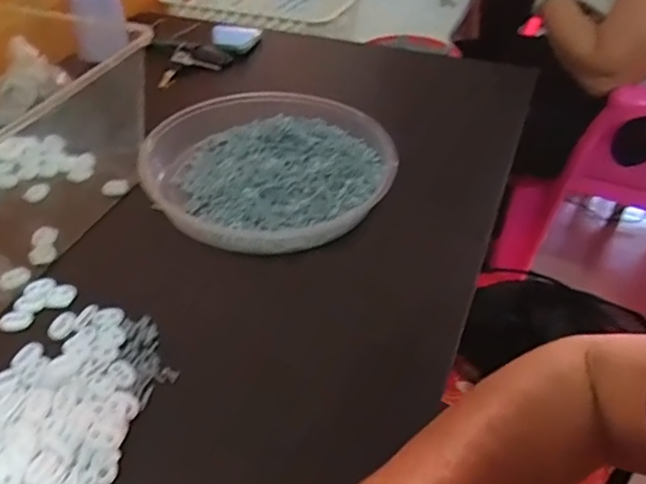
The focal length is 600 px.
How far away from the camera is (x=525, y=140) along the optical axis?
1.102m

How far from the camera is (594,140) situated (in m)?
1.097

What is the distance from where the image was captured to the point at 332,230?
0.509 metres

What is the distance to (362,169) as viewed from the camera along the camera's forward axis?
0.569m

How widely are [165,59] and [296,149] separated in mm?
273

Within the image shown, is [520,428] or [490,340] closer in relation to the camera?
[520,428]

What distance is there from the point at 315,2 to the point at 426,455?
37.77 inches

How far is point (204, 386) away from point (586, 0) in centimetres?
102.0

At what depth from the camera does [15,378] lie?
392mm

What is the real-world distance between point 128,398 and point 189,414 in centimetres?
4.5

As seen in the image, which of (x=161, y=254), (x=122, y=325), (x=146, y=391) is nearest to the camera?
(x=146, y=391)

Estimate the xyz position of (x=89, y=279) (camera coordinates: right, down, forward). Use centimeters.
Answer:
(-18.9, 3.0, 46.9)

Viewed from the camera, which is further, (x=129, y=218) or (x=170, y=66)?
(x=170, y=66)

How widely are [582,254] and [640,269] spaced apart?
0.508 ft

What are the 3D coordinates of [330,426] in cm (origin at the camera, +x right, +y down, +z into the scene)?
(0.5, 13.8, 45.6)

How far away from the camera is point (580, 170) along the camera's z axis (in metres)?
1.166

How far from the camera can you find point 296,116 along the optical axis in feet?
2.129

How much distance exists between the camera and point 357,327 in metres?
0.541

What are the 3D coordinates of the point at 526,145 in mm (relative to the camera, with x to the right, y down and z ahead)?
(356, -172, 1110)

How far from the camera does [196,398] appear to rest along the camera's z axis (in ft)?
1.344

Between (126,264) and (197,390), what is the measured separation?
0.136m

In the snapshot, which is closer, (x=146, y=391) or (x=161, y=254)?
(x=146, y=391)

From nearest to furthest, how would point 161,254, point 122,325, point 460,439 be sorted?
point 460,439
point 122,325
point 161,254
